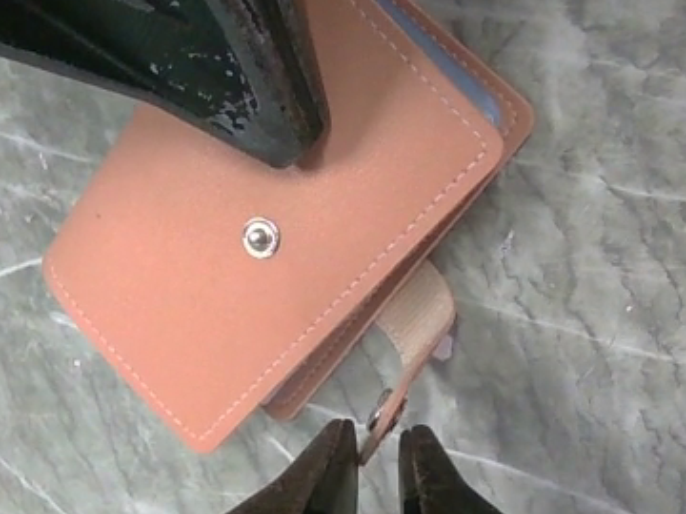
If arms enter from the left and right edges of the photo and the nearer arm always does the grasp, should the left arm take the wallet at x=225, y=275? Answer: yes
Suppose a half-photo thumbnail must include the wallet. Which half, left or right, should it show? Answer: left
